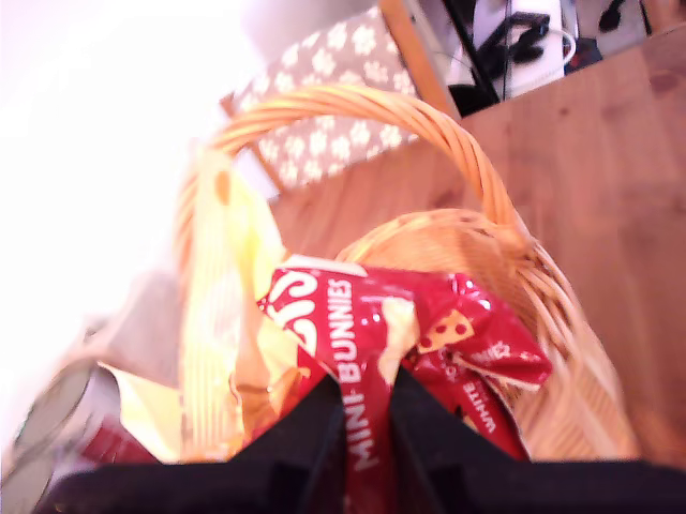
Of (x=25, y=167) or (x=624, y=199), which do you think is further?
(x=25, y=167)

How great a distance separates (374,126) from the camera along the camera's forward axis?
679mm

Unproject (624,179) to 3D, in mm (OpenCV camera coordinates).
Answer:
(232, -71, 413)

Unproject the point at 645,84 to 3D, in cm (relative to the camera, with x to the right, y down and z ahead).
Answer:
(28.8, -17.4, 47.4)

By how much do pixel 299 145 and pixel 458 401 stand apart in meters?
0.655

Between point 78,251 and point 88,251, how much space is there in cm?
1.1

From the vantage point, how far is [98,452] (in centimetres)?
48.0

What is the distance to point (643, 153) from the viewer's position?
0.419 metres

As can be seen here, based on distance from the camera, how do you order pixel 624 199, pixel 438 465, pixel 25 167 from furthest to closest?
pixel 25 167 > pixel 624 199 > pixel 438 465

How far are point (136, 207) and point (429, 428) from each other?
0.653 m

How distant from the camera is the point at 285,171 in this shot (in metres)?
0.784

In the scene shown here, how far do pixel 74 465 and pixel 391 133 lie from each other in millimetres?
534

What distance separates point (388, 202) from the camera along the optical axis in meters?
0.606

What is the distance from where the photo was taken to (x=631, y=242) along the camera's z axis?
1.214 feet

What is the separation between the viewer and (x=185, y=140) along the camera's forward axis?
0.745m

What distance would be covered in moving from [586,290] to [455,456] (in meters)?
0.329

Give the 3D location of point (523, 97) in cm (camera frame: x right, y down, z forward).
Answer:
(20.7, -19.7, 58.2)

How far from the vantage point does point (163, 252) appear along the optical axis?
678 millimetres

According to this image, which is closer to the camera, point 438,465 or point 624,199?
point 438,465

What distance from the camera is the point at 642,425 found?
0.940 feet

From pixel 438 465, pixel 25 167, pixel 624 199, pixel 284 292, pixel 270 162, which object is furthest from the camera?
pixel 270 162

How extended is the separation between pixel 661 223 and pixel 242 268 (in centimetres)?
35.1

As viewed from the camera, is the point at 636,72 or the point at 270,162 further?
the point at 270,162
